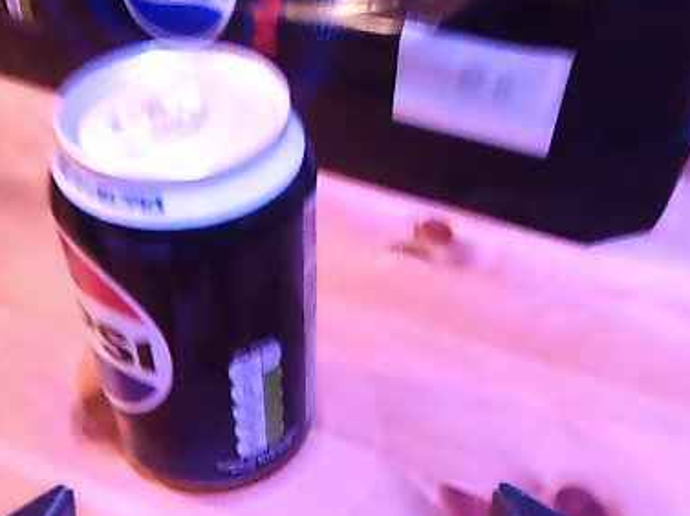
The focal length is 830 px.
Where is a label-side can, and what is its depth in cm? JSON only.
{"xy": [182, 169], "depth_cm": 17.3}
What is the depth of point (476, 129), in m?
0.307
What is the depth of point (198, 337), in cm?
19.6
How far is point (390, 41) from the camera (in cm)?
30.3
